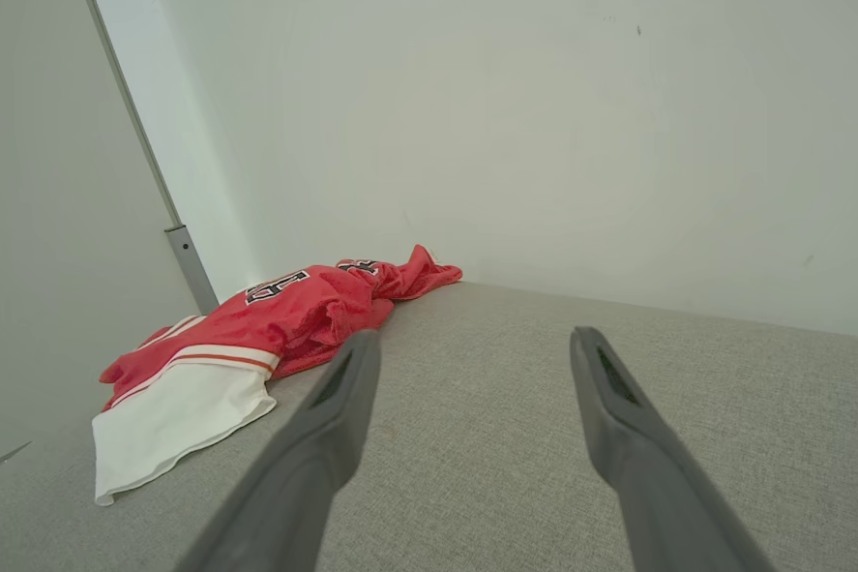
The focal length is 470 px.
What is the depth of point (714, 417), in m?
0.280
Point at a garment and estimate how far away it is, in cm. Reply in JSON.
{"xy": [188, 379], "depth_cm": 37.3}
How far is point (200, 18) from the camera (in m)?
0.917
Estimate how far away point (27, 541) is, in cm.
30.7
